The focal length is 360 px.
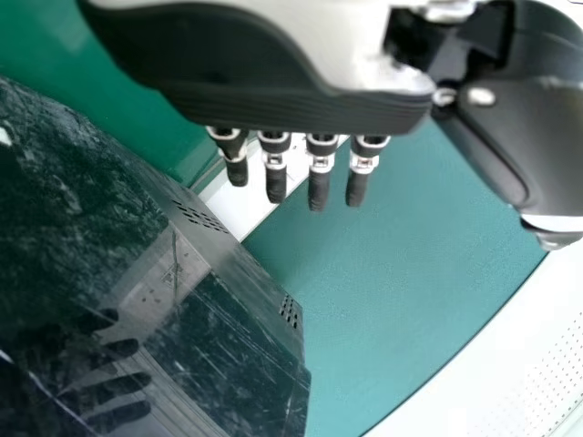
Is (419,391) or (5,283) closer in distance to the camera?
(5,283)

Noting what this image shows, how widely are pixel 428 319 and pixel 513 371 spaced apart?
0.274 m

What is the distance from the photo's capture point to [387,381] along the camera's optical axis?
74.3 cm

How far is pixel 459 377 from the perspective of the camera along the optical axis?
723 millimetres

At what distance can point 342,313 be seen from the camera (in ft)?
2.461

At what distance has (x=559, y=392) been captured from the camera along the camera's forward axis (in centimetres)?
68.1

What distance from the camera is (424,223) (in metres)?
0.734

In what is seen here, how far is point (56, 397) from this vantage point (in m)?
0.073

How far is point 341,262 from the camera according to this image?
74.3 centimetres

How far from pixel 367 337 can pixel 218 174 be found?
47.6 cm

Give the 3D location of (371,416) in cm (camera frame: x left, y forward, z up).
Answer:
(-17.2, 74.6, -49.6)

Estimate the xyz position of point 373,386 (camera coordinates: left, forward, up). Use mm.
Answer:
(-173, 747, -412)

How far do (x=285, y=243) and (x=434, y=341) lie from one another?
406mm

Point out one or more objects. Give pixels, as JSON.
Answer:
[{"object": "glossy black panel", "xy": [83, 227]}]

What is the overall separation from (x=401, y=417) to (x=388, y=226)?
467 mm

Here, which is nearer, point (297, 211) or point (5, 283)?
point (5, 283)

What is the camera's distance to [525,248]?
699 millimetres

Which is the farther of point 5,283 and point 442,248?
point 442,248
